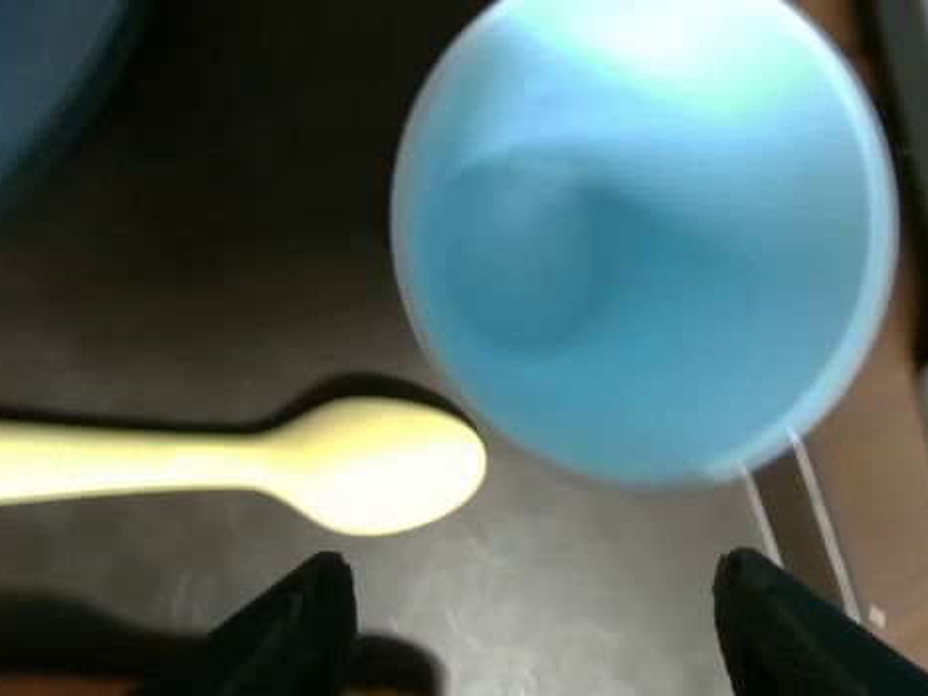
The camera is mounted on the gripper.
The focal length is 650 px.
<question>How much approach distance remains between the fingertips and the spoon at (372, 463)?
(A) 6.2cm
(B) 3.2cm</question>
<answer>A</answer>
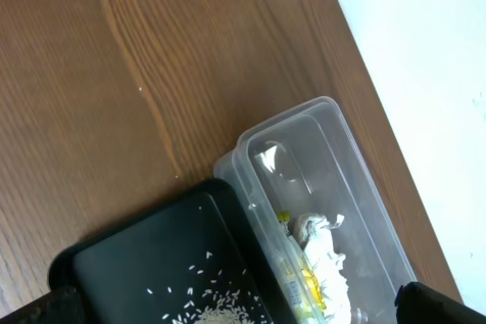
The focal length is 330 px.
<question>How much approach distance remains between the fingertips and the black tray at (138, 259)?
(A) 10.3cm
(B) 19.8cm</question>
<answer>B</answer>
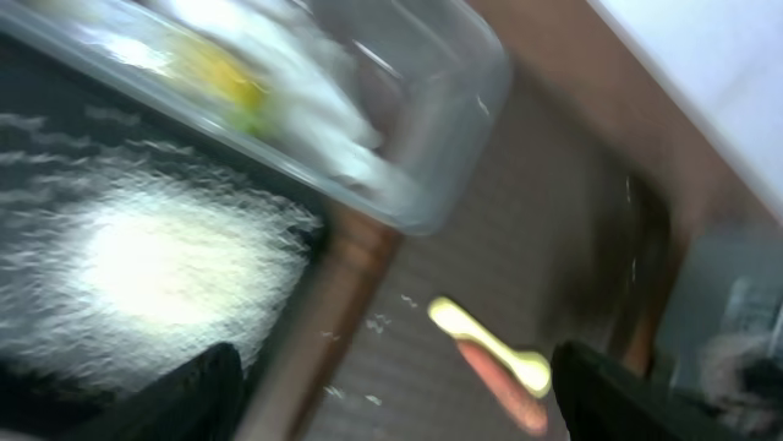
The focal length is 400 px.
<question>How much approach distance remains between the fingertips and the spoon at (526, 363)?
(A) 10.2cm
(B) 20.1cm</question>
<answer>B</answer>
